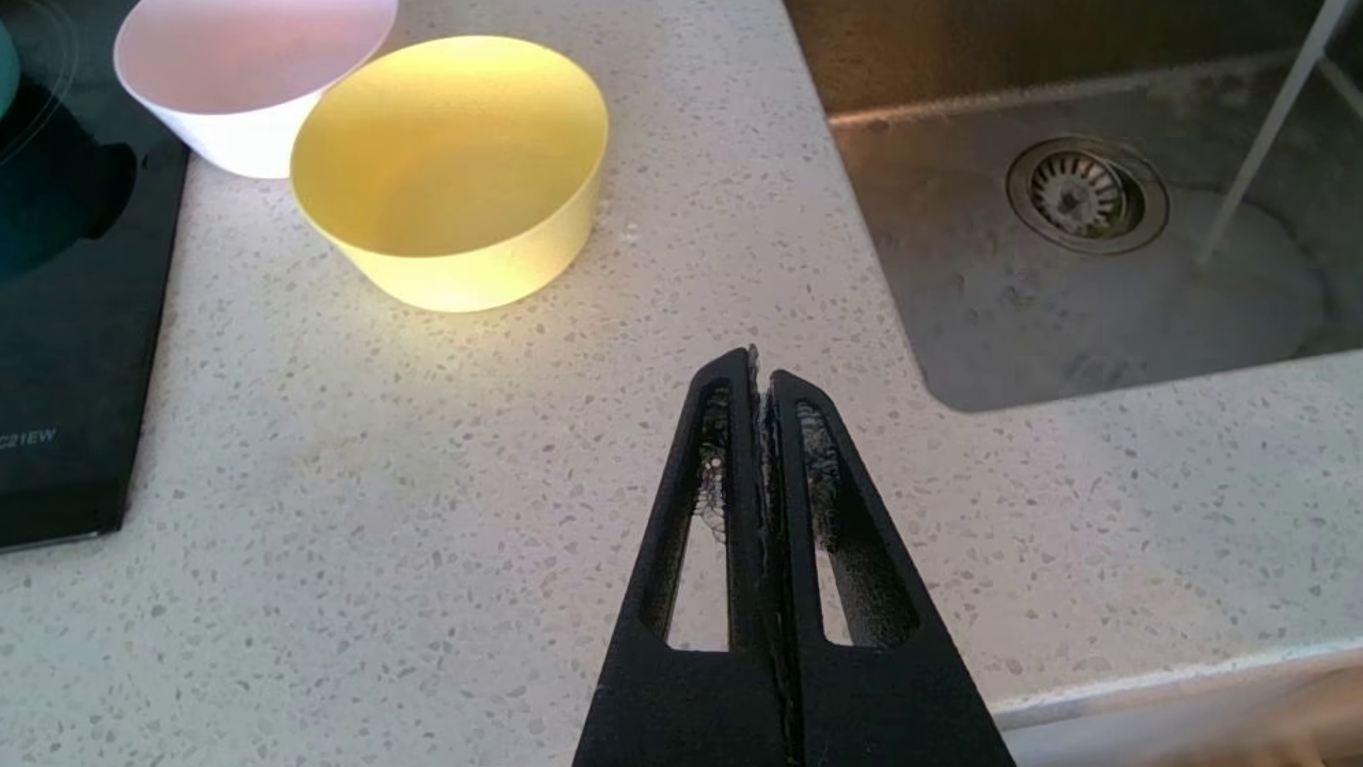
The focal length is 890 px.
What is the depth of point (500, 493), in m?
0.31
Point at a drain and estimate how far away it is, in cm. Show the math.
Location: (1086, 193)
Opposite edges: (1010, 169), (1164, 221)
Size in the image = √((1164 - 1010)² + (221 - 169)²) = 163 px
Physical size ≈ 11.5 cm
Distance = focal length × physical size / size in the image = 890 × 11.5 / 163 = 62.8 cm
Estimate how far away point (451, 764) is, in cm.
26.6
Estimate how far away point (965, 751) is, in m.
0.08
